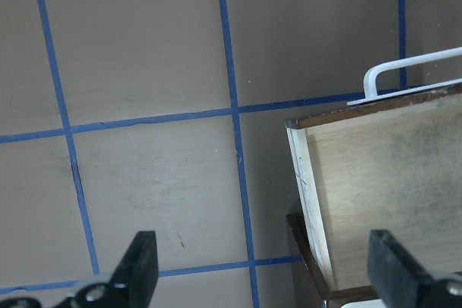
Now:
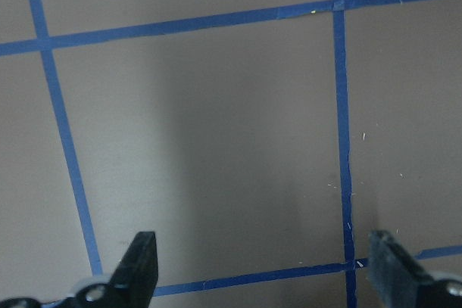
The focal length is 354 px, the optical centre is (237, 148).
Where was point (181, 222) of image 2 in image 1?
[291, 54]
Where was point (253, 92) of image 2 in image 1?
out of view
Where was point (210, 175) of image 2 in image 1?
[313, 20]
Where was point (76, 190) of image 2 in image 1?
[223, 29]
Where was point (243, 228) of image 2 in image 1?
[332, 60]
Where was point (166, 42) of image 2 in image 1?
out of view
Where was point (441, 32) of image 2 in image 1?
out of view
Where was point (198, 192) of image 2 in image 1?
[303, 33]
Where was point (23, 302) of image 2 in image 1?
on the gripper
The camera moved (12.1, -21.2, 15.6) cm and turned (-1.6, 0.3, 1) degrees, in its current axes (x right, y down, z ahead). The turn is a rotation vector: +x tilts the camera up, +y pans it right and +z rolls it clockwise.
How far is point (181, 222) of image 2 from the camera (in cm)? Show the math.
In image 1: (291, 54)
Lens distortion: small
Corrected for the turn = (291, 54) rotated by (1.6, -0.3, -1) degrees = (288, 42)
Disparity in y = 42 − 222 = -180 px
Pixels from centre = 42 − 148 = -106 px
Depth = (focal length × move down − pixels from centre × move ahead) ÷ disparity = (354 × (-21.2) − (-106) × 15.6) ÷ (-180) = (-7504.8 − (-1653.6)) ÷ (-180) = -5851.2 ÷ (-180) = 32.5 cm
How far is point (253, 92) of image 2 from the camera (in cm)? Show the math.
In image 1: out of view, so can't triangulate
Depth ≈ 30.4 cm
